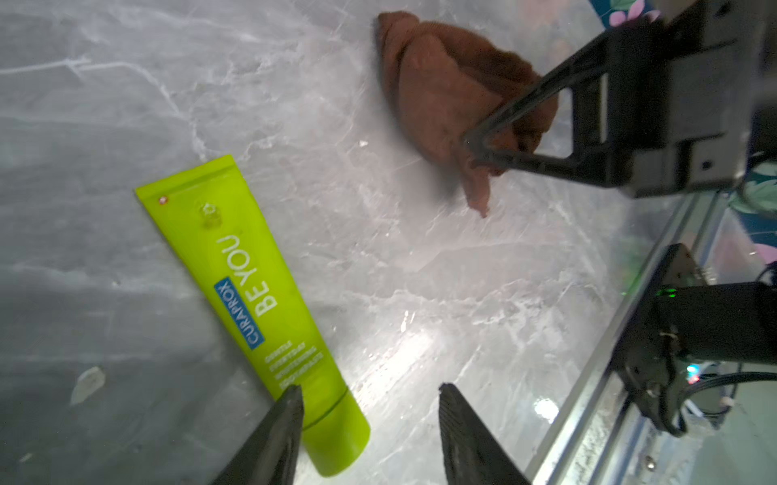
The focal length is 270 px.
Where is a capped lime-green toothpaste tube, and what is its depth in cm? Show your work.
Pixel: (252, 302)
Opposite edges: (181, 172), (363, 449)
Span in the image = √((363 − 181)² + (449 − 172)²) = 331 px
Real span ≈ 15.0 cm
Depth = focal length × real span ÷ span in the image = 270 × 15.0 ÷ 331 = 12.2 cm
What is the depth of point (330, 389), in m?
0.124
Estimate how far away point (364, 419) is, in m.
0.132
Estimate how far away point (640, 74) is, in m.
0.112
